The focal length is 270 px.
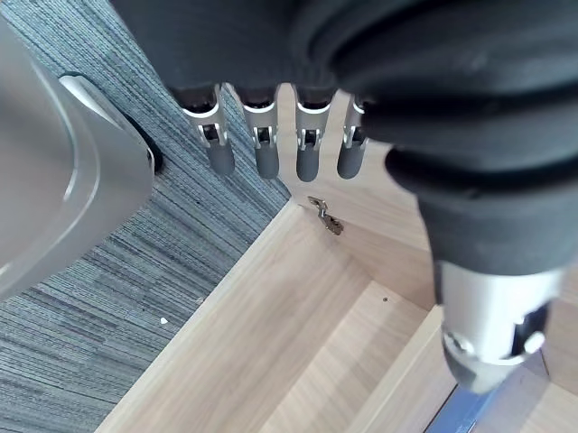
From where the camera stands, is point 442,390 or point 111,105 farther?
point 111,105

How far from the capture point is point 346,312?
0.758 m

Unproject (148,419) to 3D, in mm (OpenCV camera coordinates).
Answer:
(-311, 406, 571)

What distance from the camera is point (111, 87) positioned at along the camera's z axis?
0.456 meters

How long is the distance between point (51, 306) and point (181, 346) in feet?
0.798

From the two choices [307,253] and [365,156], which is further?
[307,253]

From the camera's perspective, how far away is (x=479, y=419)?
0.326 meters

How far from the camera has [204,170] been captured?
1.832ft

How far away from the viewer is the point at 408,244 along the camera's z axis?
0.374m

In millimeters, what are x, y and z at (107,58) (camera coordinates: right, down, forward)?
(-310, -271, 445)

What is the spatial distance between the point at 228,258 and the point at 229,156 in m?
0.496

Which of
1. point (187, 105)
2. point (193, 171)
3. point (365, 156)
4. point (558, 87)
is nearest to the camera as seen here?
point (558, 87)

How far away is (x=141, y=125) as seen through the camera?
19.31 inches

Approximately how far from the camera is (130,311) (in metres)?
0.557

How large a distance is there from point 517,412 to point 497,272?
0.546m

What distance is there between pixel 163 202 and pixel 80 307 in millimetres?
246

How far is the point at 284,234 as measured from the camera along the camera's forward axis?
0.609 m

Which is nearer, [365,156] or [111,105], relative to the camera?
[365,156]

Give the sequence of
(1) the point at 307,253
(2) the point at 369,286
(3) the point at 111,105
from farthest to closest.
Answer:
(2) the point at 369,286
(1) the point at 307,253
(3) the point at 111,105

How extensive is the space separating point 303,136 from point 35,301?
0.591 meters

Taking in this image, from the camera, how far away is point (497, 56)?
3.6cm

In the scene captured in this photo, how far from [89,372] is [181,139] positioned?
0.499 m

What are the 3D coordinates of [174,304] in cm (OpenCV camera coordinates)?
(-26.7, 17.4, 59.6)
